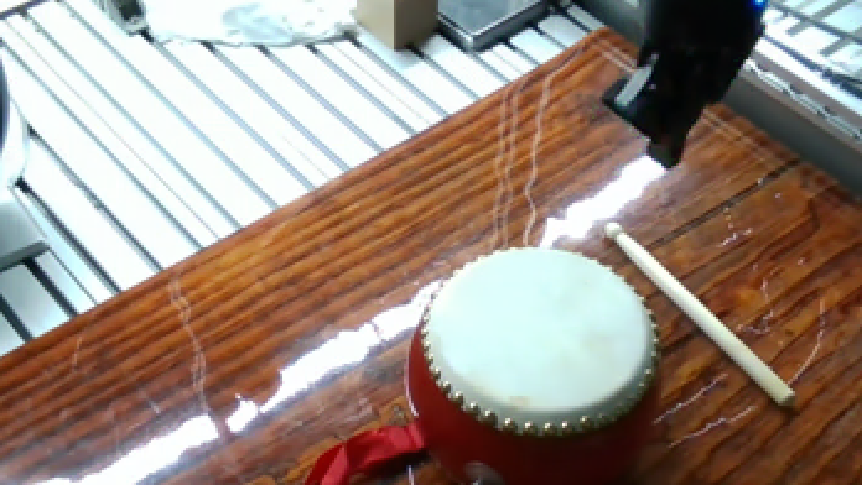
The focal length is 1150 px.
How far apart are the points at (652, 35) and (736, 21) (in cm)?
5.0
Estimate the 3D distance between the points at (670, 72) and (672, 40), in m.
0.03
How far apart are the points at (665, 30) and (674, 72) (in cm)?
3.5
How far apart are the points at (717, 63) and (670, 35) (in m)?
0.06
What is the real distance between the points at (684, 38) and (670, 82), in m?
0.04
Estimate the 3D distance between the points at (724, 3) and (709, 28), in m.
0.02
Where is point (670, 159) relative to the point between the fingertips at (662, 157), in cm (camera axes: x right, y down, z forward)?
0.2, 0.5, -1.5
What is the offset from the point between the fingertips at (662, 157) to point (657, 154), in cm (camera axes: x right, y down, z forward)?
-0.7, 0.2, -1.9
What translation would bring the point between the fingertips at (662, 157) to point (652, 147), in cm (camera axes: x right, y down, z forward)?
-1.0, -0.3, -1.9
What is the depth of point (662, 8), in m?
0.65
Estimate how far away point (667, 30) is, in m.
0.66
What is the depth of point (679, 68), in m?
0.69
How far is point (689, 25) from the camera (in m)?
0.65
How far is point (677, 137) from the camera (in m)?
0.75
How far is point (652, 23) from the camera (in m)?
0.66
